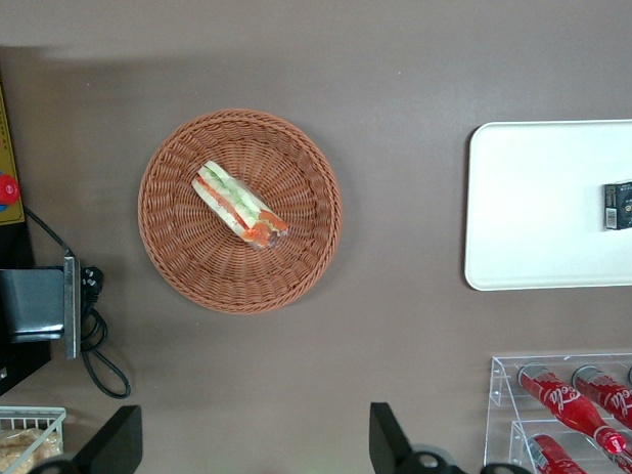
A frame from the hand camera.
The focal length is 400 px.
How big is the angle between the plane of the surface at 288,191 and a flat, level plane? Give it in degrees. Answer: 3°
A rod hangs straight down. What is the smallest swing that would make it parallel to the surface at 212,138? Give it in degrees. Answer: 37°
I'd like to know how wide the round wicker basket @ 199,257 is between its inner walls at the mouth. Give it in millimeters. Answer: 274 millimeters
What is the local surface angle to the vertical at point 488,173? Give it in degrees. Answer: 90°
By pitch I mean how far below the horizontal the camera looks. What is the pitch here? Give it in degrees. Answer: 81°
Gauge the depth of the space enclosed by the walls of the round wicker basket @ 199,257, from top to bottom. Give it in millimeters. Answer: 42 millimeters
